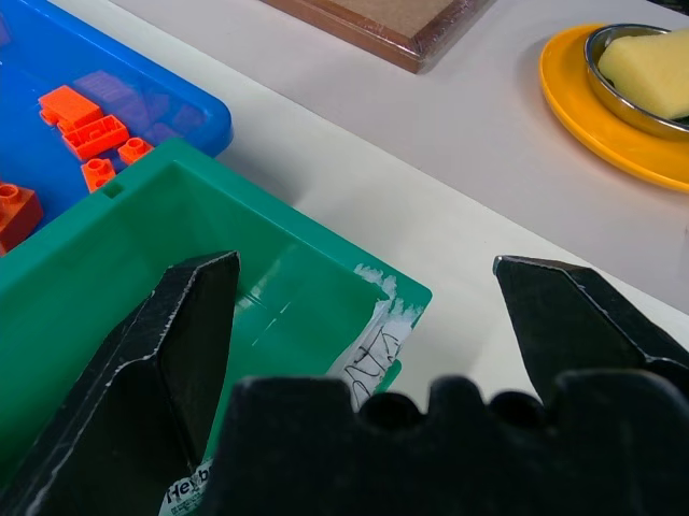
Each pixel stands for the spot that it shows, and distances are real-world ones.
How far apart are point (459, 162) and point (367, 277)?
185 mm

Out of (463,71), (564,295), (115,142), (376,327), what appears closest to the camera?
(564,295)

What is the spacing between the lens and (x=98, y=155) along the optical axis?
0.838 feet

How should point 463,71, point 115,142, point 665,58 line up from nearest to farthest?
point 115,142 < point 665,58 < point 463,71

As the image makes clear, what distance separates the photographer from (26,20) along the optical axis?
0.808 feet

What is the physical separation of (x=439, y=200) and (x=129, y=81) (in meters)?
0.194

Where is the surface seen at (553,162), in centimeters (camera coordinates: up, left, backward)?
(7.1, -16.2, -31.7)

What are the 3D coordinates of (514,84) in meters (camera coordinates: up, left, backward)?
(0.151, -0.152, -0.367)

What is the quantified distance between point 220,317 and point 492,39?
42.0 cm

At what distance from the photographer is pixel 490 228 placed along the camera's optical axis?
0.872 feet

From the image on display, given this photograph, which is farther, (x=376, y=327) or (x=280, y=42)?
(x=280, y=42)

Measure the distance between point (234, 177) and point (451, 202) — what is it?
0.157 metres

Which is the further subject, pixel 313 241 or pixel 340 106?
pixel 340 106

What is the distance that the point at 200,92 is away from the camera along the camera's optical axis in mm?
213

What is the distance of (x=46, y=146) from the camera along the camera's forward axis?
0.257 metres

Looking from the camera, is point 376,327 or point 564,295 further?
point 376,327

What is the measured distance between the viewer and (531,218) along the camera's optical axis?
277mm

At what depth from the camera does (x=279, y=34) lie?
0.358 metres

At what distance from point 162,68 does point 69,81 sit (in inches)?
3.58

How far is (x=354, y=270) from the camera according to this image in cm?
14.9

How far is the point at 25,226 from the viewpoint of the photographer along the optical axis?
0.727 ft

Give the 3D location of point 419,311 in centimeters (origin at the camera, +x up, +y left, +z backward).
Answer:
(-1.8, -2.7, -14.2)

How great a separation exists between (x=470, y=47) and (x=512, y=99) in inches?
2.82
